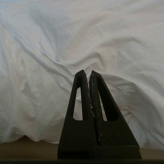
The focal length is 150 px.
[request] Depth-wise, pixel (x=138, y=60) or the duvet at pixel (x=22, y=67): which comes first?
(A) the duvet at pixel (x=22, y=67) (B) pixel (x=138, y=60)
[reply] B
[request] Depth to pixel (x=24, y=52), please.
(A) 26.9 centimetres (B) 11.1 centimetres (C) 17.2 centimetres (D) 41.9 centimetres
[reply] D
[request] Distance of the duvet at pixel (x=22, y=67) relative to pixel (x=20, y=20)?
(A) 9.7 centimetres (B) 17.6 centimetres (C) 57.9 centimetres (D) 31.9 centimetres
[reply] B
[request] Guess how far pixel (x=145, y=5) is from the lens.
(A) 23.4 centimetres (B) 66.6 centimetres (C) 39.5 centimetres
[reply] C
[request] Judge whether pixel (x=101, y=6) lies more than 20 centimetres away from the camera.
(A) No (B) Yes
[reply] B
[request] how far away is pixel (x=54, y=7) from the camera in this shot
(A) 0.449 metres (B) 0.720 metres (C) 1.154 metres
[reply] A
